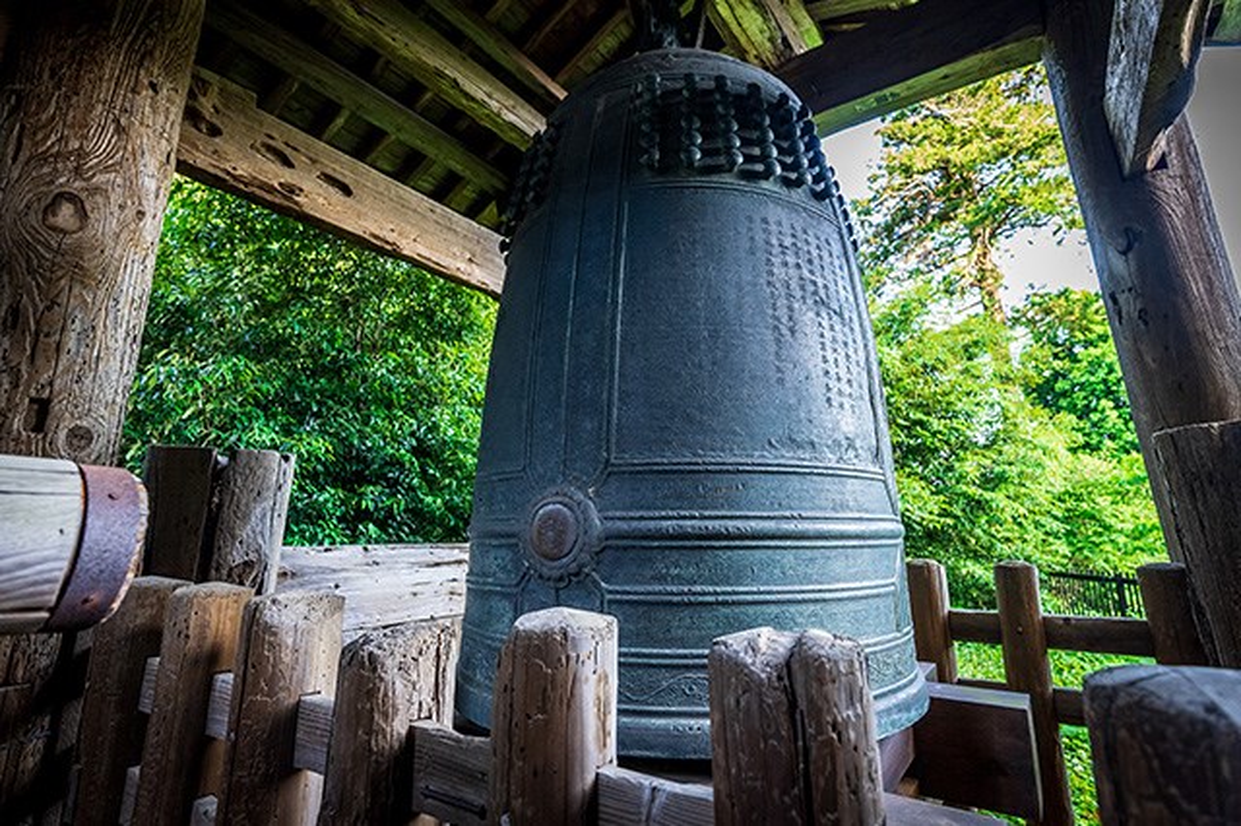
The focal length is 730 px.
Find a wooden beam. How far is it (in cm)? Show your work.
Location: (328, 187)
Endpoints: (185, 117), (503, 276)
Span in pixels = √((503 − 185)² + (276 − 117)²) = 356 px
Physical span ≈ 116.0 cm
Distance from the camera = focal length × physical span / span in pixels = 730 × 116.0 / 356 = 237.9 cm
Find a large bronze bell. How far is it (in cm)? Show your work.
Location: (685, 398)
Endpoints: (668, 49), (702, 753)
Span in pixels = √((702 − 668)² + (753 − 49)²) = 705 px
Physical span ≈ 142.0 cm
Distance from the camera = focal length × physical span / span in pixels = 730 × 142.0 / 705 = 147.0 cm
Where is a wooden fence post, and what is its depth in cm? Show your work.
Location: (251, 518)
Endpoints: (241, 584), (262, 450)
Span in pixels = √((262 − 241)² + (584 − 450)²) = 136 px
Physical span ≈ 31.0 cm
Distance from the camera = focal length × physical span / span in pixels = 730 × 31.0 / 136 = 166.4 cm
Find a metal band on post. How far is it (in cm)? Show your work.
Location: (103, 547)
Endpoints: (80, 627), (125, 470)
Span in pixels = √((125 − 80)² + (627 − 470)²) = 163 px
Physical span ≈ 17.7 cm
Distance from the camera = focal length × physical span / span in pixels = 730 × 17.7 / 163 = 79.3 cm
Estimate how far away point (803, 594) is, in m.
1.330
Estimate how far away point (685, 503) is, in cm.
133.9
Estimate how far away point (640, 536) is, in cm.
132.5
